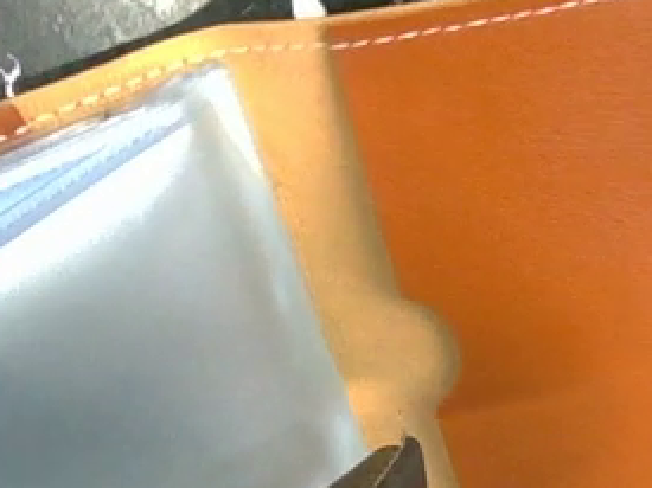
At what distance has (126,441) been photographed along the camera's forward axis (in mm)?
154

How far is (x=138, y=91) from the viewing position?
0.476 feet

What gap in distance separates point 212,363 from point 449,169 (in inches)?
1.77

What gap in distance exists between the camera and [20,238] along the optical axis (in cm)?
14.1

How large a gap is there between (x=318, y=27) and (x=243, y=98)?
0.014 meters

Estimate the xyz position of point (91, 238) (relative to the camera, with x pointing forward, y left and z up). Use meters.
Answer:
(0.145, 0.029, 0.000)

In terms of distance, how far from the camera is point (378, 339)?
0.163m

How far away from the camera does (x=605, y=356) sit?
15.7cm

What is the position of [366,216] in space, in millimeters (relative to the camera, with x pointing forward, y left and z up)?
(153, -6, 4)

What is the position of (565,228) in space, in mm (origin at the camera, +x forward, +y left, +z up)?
(147, -35, 2)

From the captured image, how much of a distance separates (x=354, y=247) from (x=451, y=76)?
3.1cm

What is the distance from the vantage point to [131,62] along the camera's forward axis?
0.147 meters

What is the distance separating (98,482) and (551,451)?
0.070 m

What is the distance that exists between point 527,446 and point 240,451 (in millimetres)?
46

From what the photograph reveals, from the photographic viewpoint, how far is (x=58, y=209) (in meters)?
0.142

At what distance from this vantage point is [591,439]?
0.543 ft

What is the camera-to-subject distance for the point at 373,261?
0.156 metres
